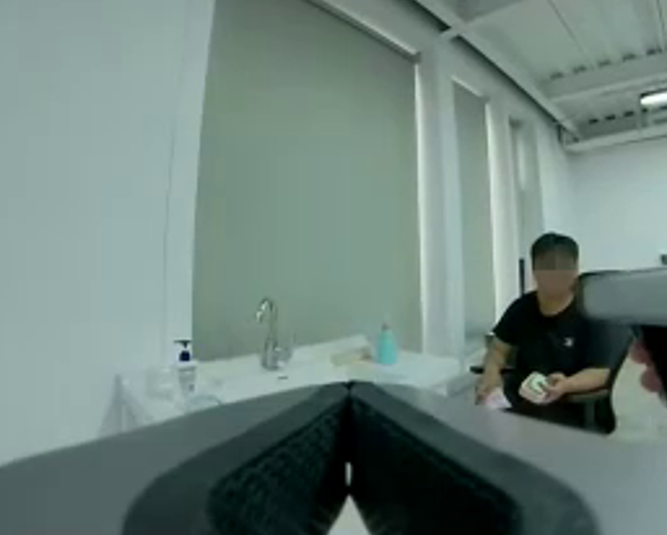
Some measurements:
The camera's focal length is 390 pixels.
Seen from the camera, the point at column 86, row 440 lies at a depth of 1.04 meters.
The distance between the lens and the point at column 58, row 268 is 0.99 meters.
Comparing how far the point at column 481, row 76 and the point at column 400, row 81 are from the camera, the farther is the point at column 481, row 76.
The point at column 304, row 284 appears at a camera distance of 1.84 meters.
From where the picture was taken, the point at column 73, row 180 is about 1.00 meters away.
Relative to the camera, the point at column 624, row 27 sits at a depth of 2.27 meters.
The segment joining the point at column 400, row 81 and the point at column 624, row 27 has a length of 1.99 meters.
